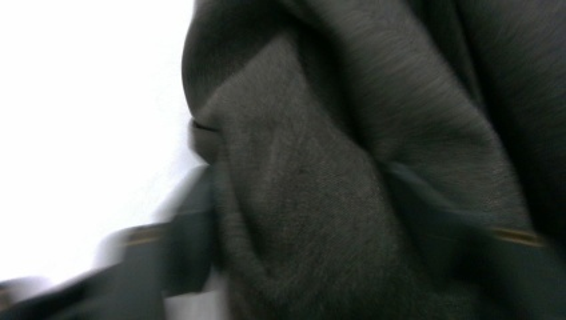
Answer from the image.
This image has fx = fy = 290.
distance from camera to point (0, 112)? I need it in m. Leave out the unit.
0.126
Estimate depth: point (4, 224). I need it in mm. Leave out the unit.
113
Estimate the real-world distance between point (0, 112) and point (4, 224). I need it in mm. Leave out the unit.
50
